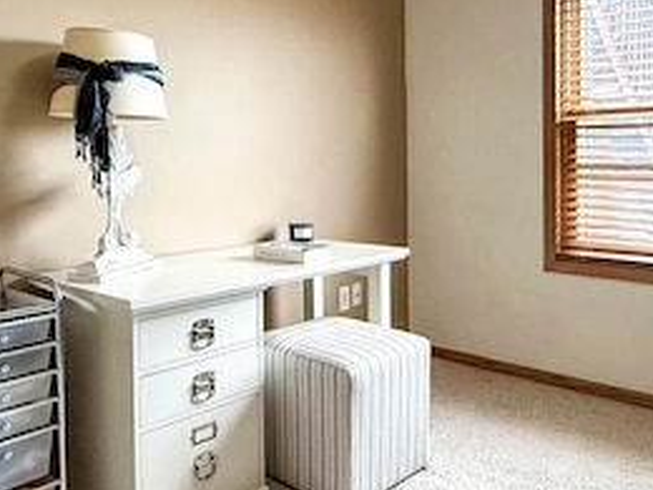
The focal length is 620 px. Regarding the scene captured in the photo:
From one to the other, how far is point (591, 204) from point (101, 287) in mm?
2473

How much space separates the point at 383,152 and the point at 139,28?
5.53ft

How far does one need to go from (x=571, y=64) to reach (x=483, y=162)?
654 mm

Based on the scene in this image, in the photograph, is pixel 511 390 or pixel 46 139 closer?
pixel 46 139

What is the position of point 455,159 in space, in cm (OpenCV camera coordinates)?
(70, -51, 358)

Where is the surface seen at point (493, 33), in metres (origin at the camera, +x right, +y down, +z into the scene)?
(0.87, -1.16, 3.34)

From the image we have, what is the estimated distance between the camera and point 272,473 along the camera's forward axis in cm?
236

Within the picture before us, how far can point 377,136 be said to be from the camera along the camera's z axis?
139 inches

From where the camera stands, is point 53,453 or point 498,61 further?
point 498,61

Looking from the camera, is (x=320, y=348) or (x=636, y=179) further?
(x=636, y=179)

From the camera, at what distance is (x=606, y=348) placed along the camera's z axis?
327cm

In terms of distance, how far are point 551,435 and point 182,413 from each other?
1679 millimetres

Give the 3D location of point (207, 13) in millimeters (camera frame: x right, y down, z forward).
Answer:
(-527, -1009, 2531)

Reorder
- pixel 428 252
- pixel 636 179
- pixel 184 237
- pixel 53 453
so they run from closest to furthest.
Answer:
pixel 53 453
pixel 184 237
pixel 636 179
pixel 428 252

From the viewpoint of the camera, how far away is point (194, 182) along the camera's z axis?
258 cm

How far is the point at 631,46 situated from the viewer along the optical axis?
3026mm

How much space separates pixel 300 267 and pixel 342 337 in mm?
312

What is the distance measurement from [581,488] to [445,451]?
0.49 m

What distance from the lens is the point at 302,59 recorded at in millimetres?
2998

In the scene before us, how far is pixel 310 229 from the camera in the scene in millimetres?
2594

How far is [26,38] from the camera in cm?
198

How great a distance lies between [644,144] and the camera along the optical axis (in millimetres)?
3069

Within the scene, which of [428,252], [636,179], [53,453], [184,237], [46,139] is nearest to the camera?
[53,453]
